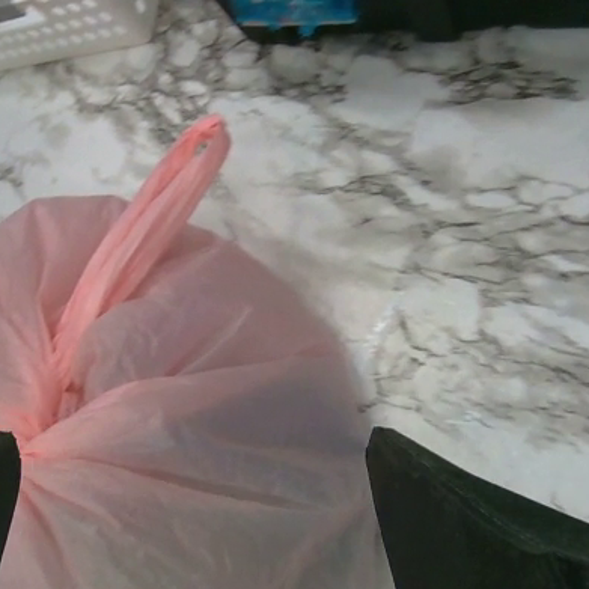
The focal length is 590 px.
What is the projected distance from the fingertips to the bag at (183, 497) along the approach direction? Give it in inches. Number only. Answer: 1.1
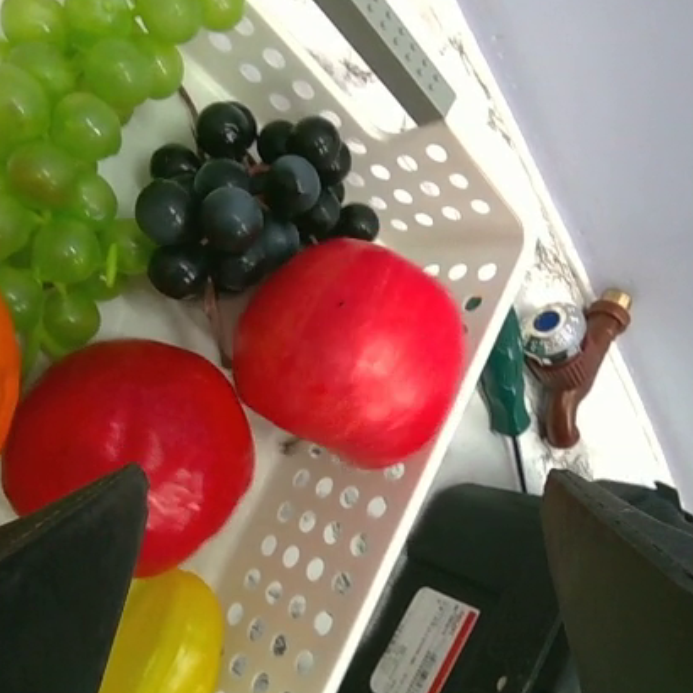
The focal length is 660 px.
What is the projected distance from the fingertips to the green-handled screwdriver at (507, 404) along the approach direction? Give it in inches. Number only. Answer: 6.1
